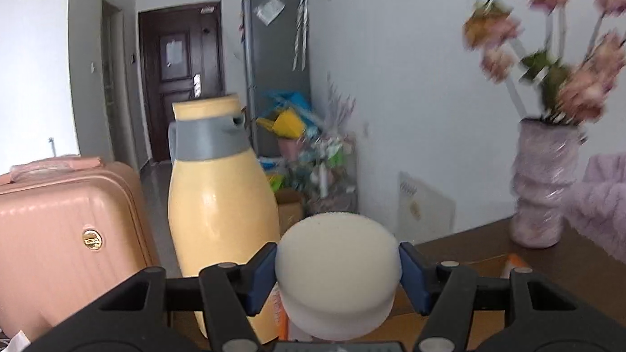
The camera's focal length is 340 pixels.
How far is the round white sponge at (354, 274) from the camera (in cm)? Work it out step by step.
Physical span ≈ 4.8 cm
Edge pixels: (277, 283), (401, 270)
Apparent span = √((401 - 277)² + (283 - 270)²) = 125 px
Distance from the camera = focal length · physical span / apparent span = 340 · 4.8 / 125 = 13.1 cm
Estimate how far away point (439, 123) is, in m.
1.259
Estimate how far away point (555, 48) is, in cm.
67.3
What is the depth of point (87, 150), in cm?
217.5
